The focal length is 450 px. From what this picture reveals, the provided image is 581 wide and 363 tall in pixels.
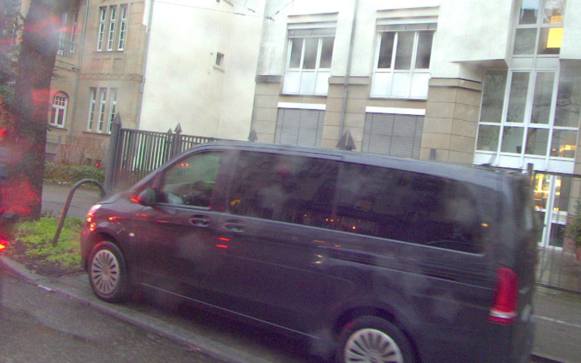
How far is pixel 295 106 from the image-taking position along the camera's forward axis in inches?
671

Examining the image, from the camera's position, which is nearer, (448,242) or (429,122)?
(448,242)

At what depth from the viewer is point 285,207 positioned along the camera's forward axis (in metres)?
3.81

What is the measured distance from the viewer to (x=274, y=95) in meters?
17.6

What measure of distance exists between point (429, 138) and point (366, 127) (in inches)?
90.6

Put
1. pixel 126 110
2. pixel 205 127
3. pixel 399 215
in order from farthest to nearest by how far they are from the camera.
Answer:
pixel 205 127 > pixel 126 110 > pixel 399 215

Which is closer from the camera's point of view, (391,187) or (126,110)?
(391,187)

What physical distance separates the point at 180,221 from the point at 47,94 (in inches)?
198

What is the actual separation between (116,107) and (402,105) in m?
14.8

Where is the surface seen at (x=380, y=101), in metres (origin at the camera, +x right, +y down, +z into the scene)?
(3.10, -2.62, 15.09)

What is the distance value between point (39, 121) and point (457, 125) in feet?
36.2

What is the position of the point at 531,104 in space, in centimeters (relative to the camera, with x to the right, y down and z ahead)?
(731, -227, 1291)

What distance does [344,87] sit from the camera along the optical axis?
15.9 meters

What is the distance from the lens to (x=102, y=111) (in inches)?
945

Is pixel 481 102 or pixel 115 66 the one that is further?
pixel 115 66

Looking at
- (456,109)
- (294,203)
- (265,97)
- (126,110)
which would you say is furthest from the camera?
(126,110)

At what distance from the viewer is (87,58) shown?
80.6 feet

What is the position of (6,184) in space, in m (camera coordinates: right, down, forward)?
(-2.19, 0.03, 3.76)

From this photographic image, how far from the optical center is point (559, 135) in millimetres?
15370

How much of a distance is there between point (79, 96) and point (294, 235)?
2425 cm

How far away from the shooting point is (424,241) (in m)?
3.10

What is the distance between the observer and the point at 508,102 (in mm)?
13306

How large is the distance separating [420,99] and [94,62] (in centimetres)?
1759
